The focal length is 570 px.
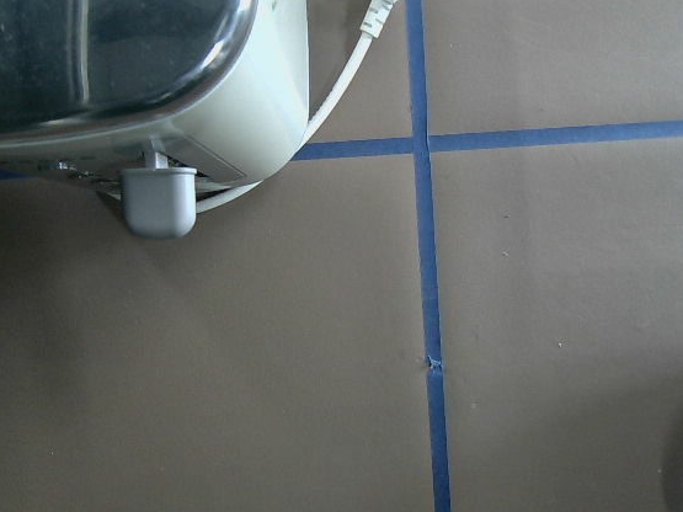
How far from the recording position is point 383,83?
0.346 m

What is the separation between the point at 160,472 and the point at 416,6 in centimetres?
32.1

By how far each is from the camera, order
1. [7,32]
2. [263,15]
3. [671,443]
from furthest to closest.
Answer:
[671,443], [263,15], [7,32]

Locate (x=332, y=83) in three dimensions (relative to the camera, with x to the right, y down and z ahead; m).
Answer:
(-0.005, -0.104, 0.347)

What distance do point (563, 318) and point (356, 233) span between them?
0.135 metres

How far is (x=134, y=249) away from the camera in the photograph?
0.352 metres

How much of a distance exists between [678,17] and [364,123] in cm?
19.9

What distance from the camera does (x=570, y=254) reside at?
0.341m

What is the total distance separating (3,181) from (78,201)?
0.155 ft

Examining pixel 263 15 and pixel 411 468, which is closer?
pixel 263 15

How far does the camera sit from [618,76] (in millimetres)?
341

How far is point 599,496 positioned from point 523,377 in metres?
0.087

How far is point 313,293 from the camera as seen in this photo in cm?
34.8

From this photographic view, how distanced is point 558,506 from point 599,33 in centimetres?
28.7

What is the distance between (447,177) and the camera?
34.5cm

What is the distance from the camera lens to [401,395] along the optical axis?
0.345 meters

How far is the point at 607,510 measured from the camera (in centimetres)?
33.9

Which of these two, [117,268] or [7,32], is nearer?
[7,32]

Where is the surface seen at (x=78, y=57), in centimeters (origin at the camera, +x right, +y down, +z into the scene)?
(-7.5, -5.7, 16.8)

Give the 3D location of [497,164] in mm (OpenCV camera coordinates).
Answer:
(94, -55, 344)

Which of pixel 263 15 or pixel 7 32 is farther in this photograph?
pixel 263 15

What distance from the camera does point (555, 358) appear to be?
1.120 feet

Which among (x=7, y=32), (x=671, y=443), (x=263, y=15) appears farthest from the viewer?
(x=671, y=443)
